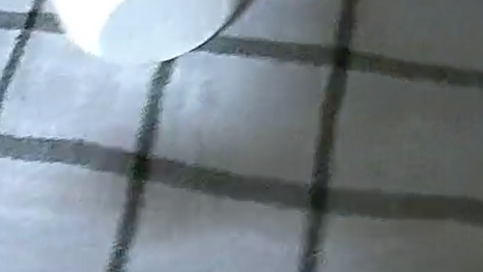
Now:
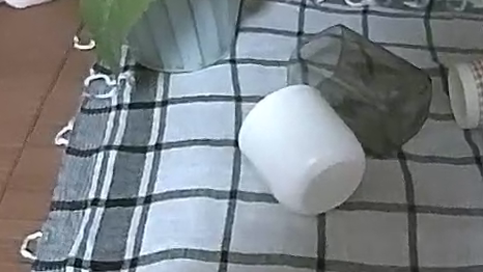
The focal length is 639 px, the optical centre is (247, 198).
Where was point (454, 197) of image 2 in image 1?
[432, 44]
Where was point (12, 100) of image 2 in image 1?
out of view
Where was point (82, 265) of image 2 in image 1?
out of view
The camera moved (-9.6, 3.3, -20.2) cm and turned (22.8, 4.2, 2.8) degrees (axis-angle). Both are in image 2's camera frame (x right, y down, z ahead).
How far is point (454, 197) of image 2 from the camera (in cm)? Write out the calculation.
Same point in image 1: (432, 44)
Lens distortion: too large to triangulate
Depth ~ 43.6 cm
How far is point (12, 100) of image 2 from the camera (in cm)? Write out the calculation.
Same point in image 1: out of view, so can't triangulate
Depth ~ 54.2 cm
